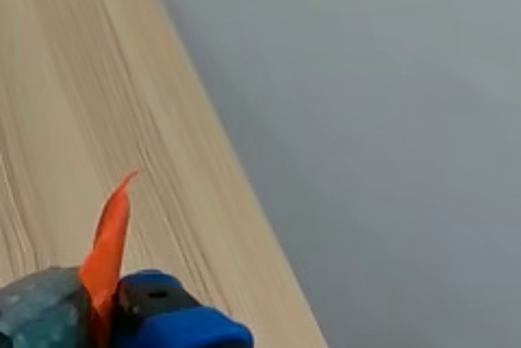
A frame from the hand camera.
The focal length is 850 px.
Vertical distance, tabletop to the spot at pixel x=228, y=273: 0.0 cm
